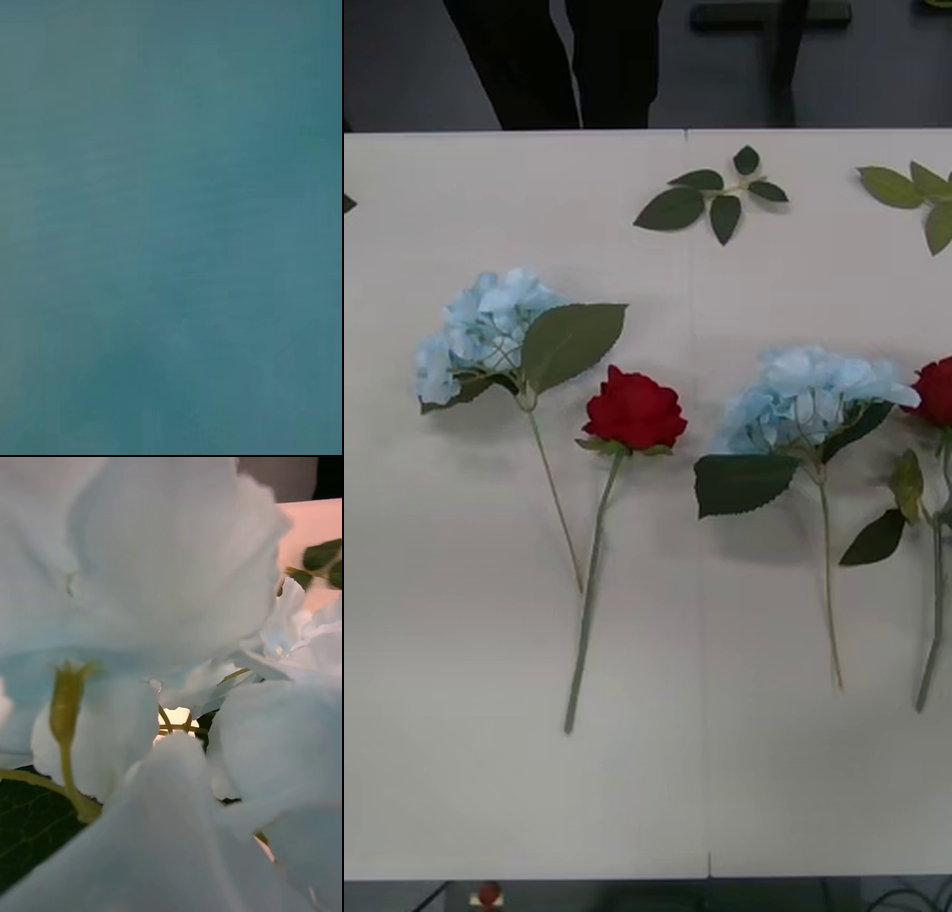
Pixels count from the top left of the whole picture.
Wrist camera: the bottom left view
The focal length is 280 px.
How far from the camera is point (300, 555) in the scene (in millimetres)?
323

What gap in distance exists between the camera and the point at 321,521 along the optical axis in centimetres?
32.9

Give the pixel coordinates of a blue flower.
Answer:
(164, 564)

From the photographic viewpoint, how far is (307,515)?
0.334 meters
